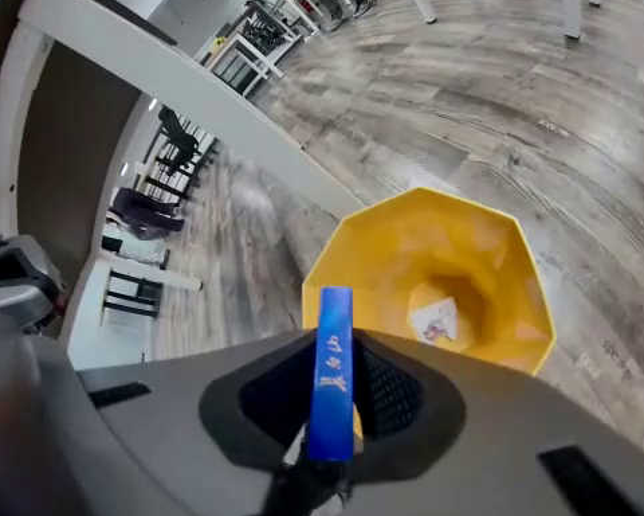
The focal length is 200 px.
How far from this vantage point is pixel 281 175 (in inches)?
10.65

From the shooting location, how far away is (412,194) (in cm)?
18.2

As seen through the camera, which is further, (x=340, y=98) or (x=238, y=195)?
(x=238, y=195)

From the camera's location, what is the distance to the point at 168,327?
1707mm

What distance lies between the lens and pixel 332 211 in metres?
0.360

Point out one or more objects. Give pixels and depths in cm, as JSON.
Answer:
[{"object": "yellow bin", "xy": [479, 242], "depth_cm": 18.0}]

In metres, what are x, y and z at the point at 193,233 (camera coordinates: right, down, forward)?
(-1.274, -0.218, 1.839)

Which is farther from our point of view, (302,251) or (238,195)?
(238,195)

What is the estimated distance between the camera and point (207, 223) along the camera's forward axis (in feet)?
5.268

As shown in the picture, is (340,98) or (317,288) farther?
(340,98)

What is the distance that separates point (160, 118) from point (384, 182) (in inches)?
141.09

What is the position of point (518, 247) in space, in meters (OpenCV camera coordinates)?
(0.152, -0.003, 0.118)

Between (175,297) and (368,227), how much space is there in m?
2.136

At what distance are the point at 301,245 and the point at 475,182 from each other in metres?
0.566

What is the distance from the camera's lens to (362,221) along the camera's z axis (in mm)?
228

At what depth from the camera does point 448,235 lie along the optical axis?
22.6 cm

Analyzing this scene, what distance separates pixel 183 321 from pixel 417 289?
1671 millimetres

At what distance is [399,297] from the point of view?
0.396 metres
